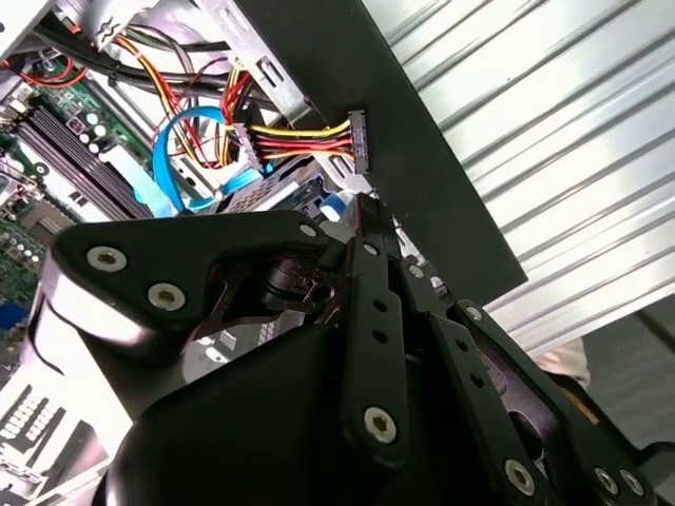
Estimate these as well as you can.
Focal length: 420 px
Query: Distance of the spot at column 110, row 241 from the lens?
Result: That's 7.6cm.
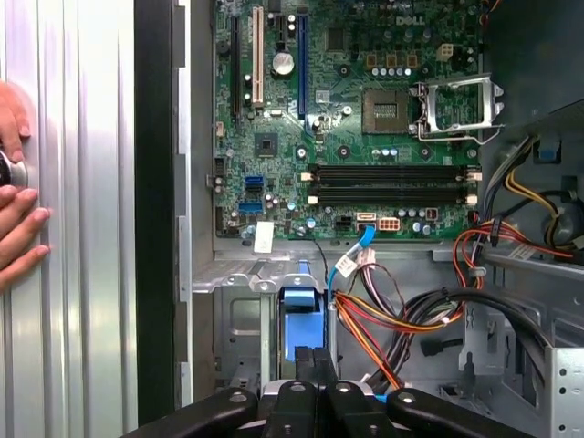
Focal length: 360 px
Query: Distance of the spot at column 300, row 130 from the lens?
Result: That's 33.4cm.
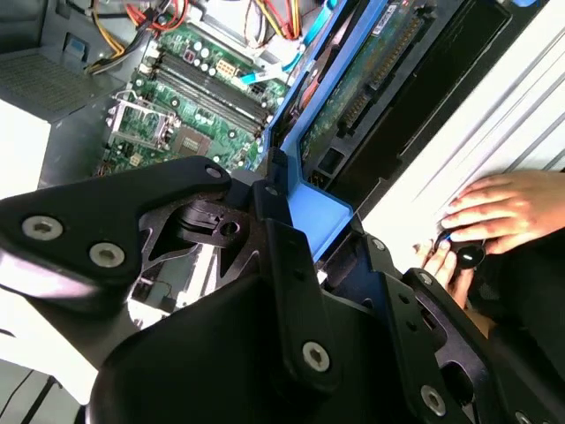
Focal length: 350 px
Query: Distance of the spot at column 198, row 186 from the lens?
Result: That's 9.8cm.
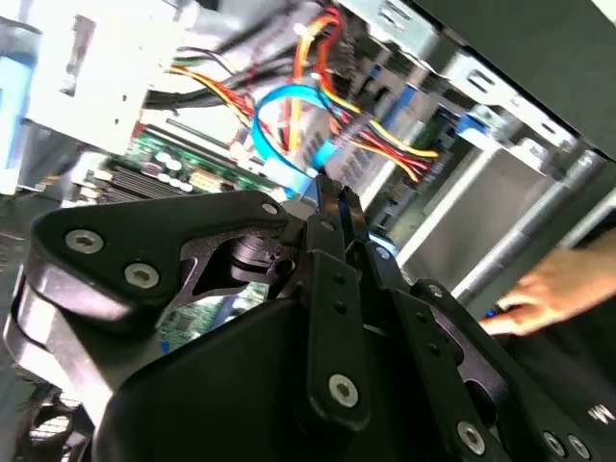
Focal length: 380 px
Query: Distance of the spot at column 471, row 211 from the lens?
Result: That's 26.6cm.
